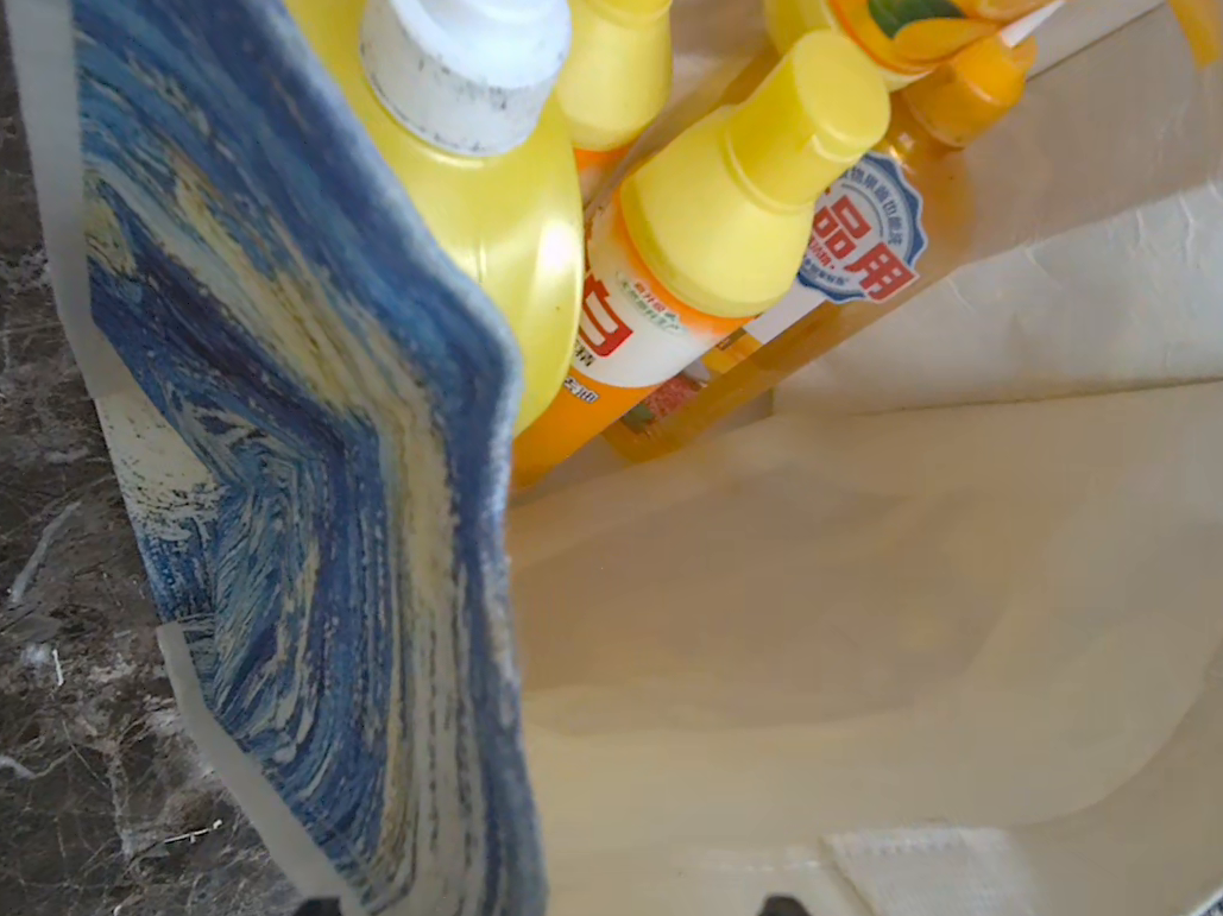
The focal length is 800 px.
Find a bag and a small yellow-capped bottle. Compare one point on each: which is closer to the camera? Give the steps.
Bag: pixel (1185, 479), depth: about 26.0 cm
Small yellow-capped bottle: pixel (701, 227), depth: about 19.5 cm
Depths: 19.5 < 26.0
Answer: small yellow-capped bottle
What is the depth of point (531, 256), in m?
0.16
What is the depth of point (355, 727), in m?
0.14
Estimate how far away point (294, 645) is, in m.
0.17
